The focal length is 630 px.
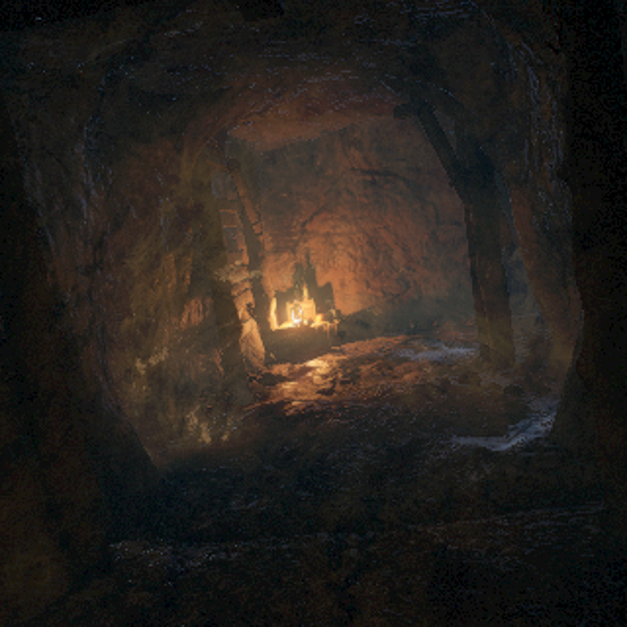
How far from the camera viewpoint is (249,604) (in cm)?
438

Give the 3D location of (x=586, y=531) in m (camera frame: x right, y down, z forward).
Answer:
(1.97, 1.57, 4.48)

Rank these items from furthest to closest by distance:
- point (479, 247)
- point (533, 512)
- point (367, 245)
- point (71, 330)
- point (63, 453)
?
point (367, 245)
point (479, 247)
point (71, 330)
point (533, 512)
point (63, 453)

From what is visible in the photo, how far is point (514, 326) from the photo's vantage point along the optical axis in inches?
492

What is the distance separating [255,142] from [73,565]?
996cm

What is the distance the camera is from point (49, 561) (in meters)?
4.61

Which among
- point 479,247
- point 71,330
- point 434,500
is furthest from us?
point 479,247

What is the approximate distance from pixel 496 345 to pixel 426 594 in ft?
19.4

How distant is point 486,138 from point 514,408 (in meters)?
3.79

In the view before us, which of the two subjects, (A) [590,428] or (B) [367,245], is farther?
(B) [367,245]

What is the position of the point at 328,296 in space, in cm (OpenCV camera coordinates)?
(35, -39, 1494)

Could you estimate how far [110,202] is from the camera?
7.75 m

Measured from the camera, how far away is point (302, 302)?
14.1 m

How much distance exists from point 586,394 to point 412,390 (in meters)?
3.45

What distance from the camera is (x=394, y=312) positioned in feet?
47.4

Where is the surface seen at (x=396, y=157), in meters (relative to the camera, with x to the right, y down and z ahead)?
(1.86, -3.47, 14.02)

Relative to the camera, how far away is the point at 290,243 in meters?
14.8

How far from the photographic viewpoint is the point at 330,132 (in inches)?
539

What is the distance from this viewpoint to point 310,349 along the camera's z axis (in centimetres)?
1317

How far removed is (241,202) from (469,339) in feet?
17.0

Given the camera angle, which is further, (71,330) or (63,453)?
(71,330)

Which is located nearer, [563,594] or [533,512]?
[563,594]

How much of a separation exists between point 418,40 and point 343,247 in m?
7.26
